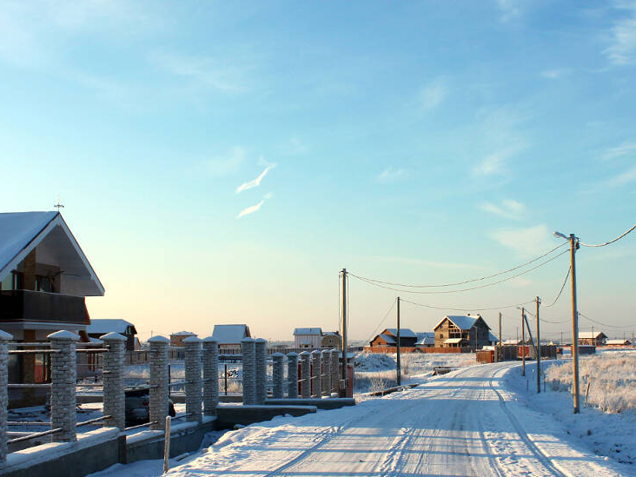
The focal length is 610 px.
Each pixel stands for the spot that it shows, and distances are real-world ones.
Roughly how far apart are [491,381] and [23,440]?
96.1ft

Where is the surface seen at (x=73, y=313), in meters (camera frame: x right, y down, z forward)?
(-9.85, 3.09, 25.62)

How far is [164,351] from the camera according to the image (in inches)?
626

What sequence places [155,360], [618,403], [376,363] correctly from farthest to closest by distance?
[376,363] → [618,403] → [155,360]

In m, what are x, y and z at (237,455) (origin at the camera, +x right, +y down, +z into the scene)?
(-1.52, 4.15, 11.62)

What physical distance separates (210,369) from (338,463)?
9066 millimetres

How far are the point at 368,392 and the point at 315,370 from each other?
11.3m

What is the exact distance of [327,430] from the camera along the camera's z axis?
14.6 meters

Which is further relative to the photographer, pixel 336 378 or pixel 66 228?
pixel 336 378

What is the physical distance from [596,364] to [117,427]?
42271 millimetres

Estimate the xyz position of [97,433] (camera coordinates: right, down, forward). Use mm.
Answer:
(-4726, 4224, 13431)

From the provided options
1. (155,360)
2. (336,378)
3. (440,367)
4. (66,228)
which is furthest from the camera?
(440,367)

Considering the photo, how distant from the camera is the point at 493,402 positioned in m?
22.6

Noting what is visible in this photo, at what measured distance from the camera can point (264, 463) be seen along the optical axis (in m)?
10.7

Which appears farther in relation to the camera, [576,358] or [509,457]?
[576,358]

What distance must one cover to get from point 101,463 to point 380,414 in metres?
8.36

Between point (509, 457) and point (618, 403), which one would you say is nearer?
point (509, 457)

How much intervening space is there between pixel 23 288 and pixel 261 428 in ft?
45.4

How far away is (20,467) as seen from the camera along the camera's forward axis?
10.8 metres

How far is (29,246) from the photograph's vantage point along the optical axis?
22.3m

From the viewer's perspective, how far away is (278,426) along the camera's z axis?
15672 millimetres

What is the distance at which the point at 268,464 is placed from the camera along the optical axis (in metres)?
10.6

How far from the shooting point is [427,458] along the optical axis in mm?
10861
